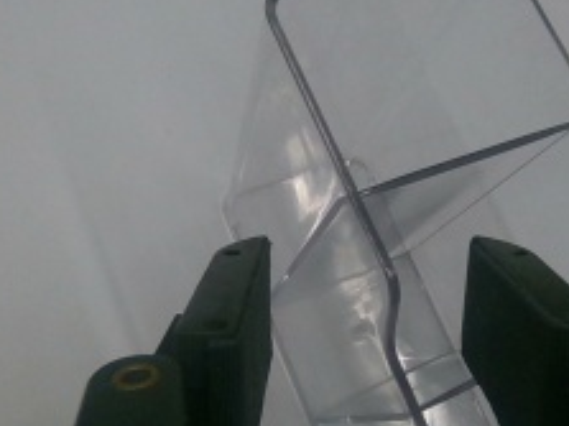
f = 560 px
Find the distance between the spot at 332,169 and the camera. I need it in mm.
103 millimeters or so.
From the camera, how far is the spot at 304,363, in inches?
Maybe 7.2 inches.
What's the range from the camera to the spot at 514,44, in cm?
Close to 13.2 centimeters.
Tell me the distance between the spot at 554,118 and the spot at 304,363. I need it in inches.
Best guess: 4.2 inches.
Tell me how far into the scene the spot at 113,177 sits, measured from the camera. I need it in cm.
Close to 19.6 centimeters.
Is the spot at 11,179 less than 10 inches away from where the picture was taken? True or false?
true
